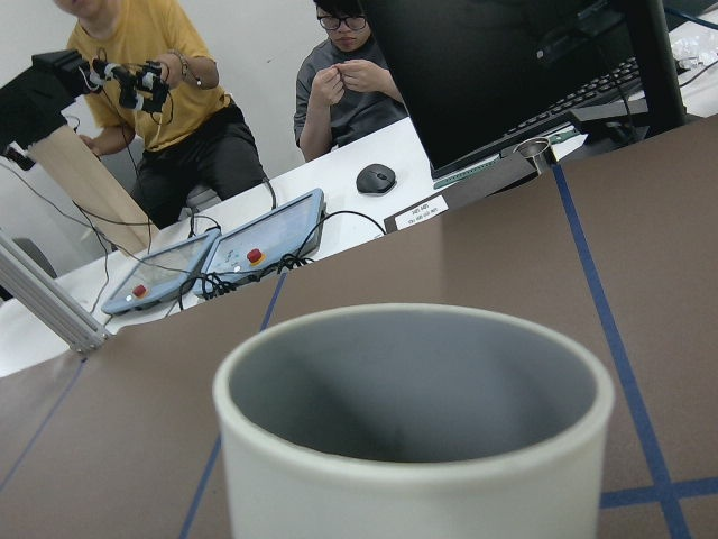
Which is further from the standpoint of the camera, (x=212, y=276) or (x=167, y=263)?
(x=167, y=263)

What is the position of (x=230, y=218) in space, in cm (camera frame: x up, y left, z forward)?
(13.3, 34.9, 139.5)

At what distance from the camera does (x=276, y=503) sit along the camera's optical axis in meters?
0.10

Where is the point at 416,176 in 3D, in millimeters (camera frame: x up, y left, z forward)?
(181, -112, 1032)

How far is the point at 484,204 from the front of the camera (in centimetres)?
63.9

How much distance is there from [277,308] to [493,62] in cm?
41.7

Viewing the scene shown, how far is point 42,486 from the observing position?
659 mm

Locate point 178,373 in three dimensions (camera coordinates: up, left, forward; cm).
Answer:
(-14.3, 24.5, 70.1)

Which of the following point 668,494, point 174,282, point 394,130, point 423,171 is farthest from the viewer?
point 394,130

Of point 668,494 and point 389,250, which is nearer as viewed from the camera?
point 668,494

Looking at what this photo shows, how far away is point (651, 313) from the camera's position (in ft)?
1.34

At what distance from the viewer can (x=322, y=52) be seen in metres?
1.60

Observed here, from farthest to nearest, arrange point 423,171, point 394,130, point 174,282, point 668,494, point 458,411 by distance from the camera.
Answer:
point 394,130 → point 174,282 → point 423,171 → point 668,494 → point 458,411

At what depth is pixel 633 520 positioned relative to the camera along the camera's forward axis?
1.008ft

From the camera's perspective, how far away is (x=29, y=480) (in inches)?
26.99

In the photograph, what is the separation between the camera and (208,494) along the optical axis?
1.642 ft

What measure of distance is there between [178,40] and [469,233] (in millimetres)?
1491

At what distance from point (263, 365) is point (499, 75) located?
61.2 cm

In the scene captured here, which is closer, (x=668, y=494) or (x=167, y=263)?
(x=668, y=494)

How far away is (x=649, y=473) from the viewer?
32.2 cm

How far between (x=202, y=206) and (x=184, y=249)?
674 millimetres

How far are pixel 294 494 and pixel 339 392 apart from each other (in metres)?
0.06

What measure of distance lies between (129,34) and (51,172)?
1.825ft
